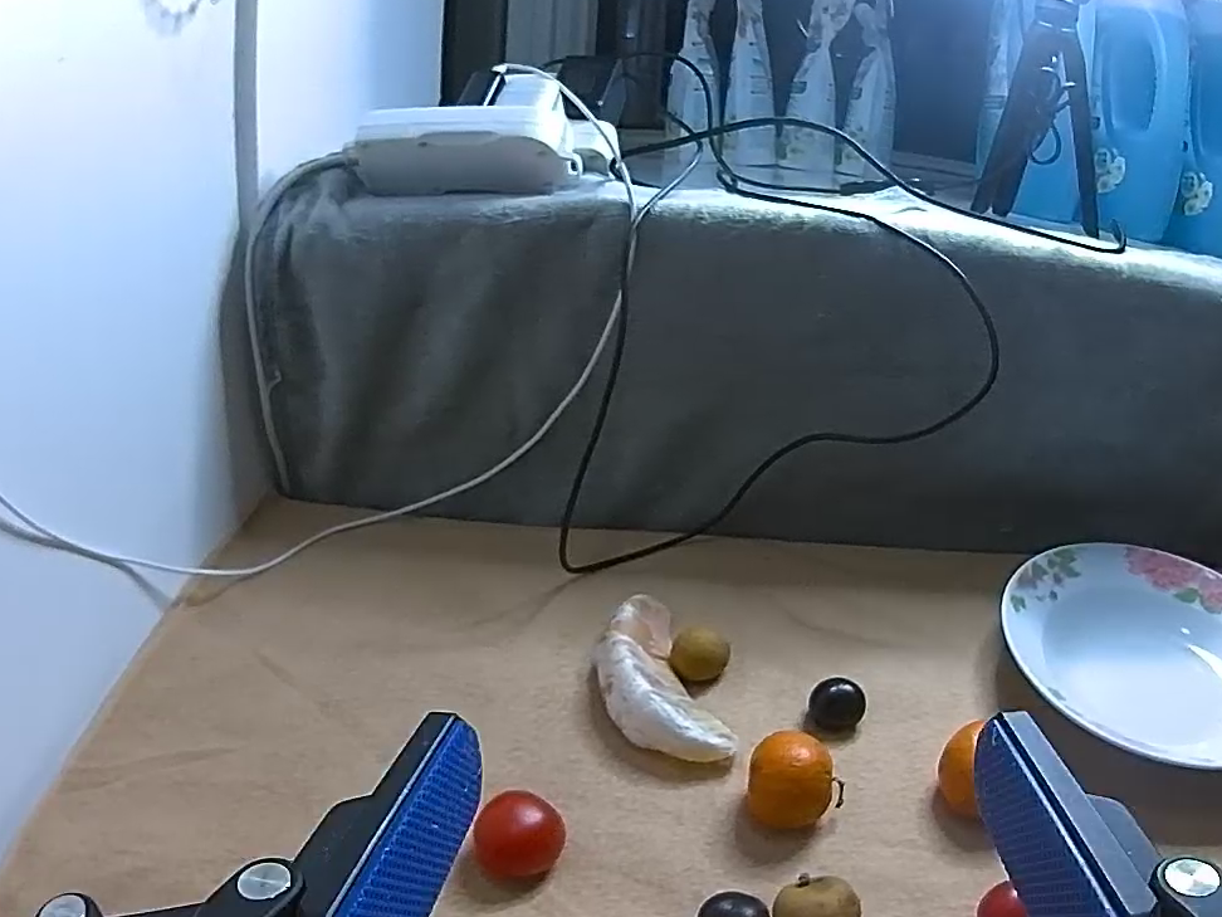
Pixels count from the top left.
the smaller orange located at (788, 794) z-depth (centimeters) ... 26.2
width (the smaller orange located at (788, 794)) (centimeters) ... 3.1
